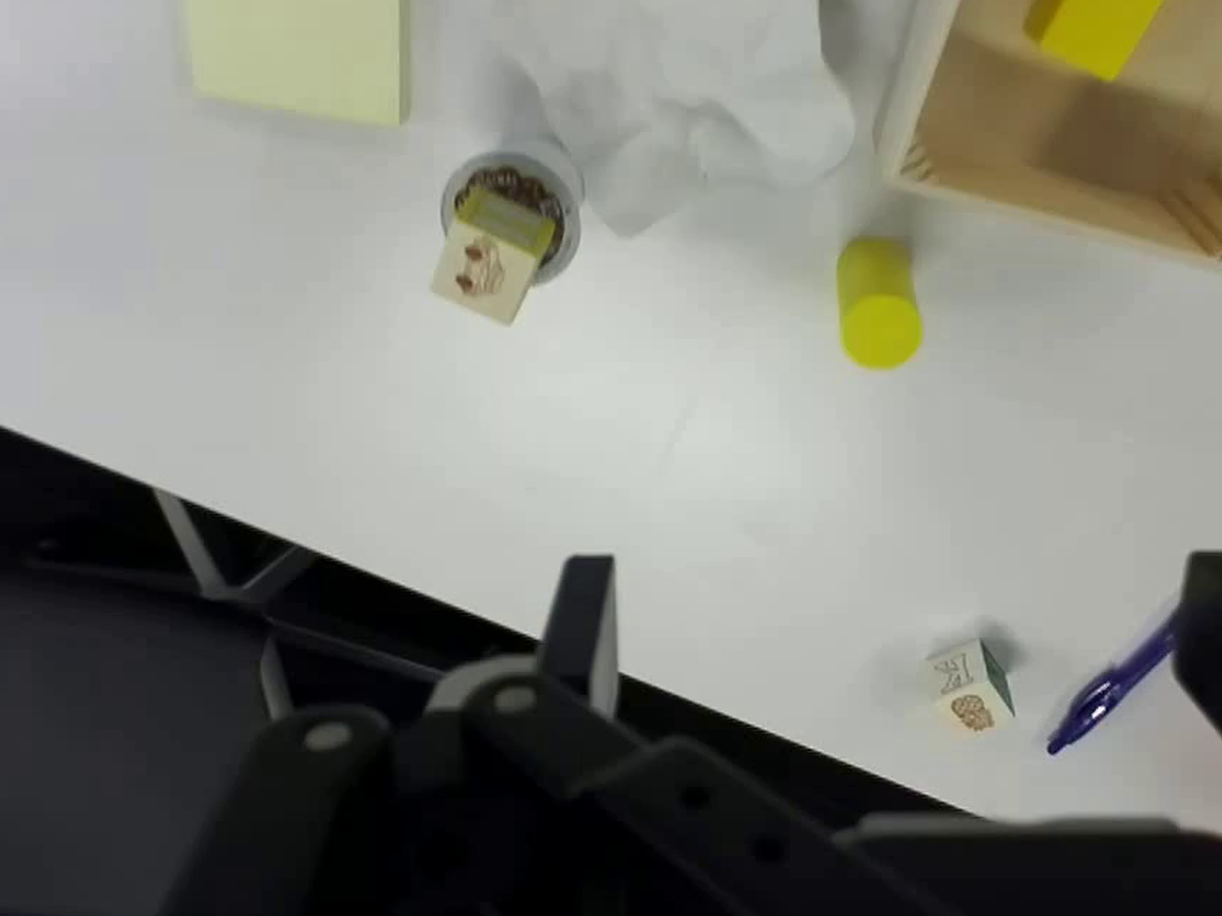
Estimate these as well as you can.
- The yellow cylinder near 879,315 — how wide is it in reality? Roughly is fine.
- Somewhere near 3 centimetres.
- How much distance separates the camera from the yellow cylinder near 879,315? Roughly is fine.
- 37 centimetres or so.
